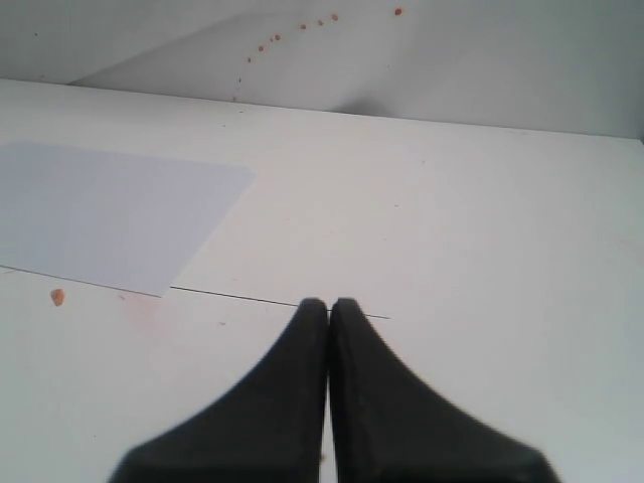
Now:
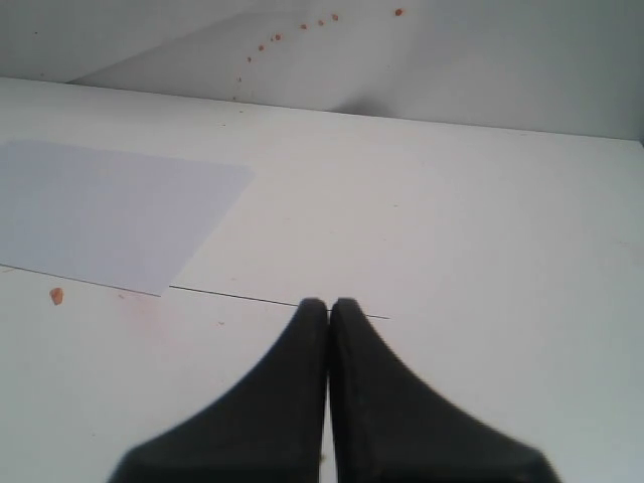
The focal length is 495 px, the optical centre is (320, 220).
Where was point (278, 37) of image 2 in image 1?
[277, 37]
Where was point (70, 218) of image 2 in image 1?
[71, 220]
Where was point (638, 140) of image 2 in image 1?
[639, 139]
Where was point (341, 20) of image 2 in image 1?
[341, 20]
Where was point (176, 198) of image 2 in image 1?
[176, 199]
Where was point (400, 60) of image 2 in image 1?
[400, 60]
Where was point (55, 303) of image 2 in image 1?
[56, 304]
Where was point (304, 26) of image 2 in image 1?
[303, 26]
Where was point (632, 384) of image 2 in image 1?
[633, 384]
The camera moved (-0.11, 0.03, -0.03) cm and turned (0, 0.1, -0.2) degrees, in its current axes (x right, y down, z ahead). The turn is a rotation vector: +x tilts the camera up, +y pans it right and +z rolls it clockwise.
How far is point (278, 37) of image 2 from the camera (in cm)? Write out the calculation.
Match in image 1: (277, 37)
Lens distortion: small
Without the rotation = (277, 37) rotated by (0, -0.1, 0.2) degrees = (277, 37)
Parallax in x = 277 - 278 = -1 px, too small to triangulate
Depth ≈ 65.0 cm
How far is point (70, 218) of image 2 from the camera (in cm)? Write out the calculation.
Match in image 1: (71, 220)
Lens distortion: small
Without the rotation = (71, 220) rotated by (0, -0.1, 0.2) degrees = (70, 219)
Parallax in y = 219 - 218 = 1 px, too small to triangulate
Depth ≈ 45.9 cm
